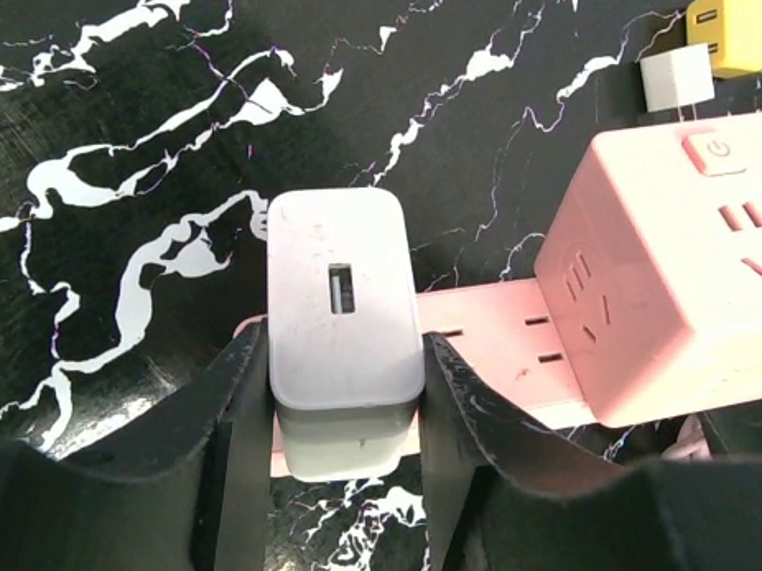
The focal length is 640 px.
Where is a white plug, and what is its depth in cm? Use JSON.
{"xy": [346, 352], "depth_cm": 13.3}
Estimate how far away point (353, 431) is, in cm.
13.7
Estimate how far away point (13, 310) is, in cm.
19.7
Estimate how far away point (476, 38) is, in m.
0.286
